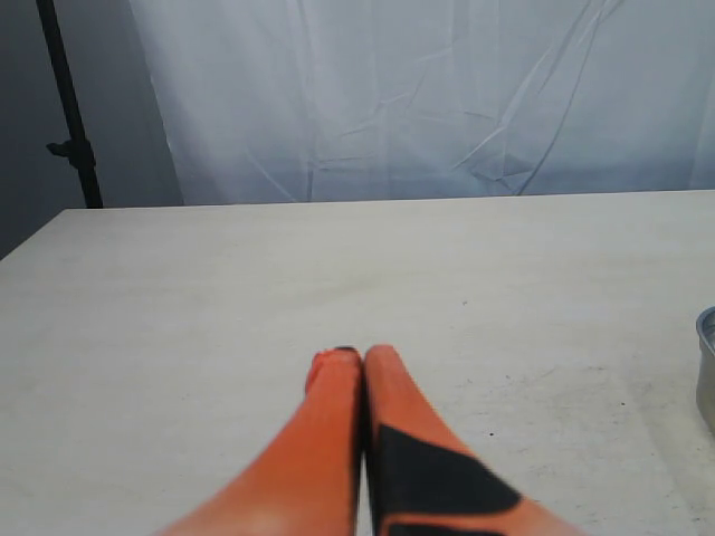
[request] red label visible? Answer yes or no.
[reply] No
[request] Is there a black stand pole in view? Answer yes or no.
[reply] Yes
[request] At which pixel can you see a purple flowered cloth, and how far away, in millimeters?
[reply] I can't spot any purple flowered cloth.
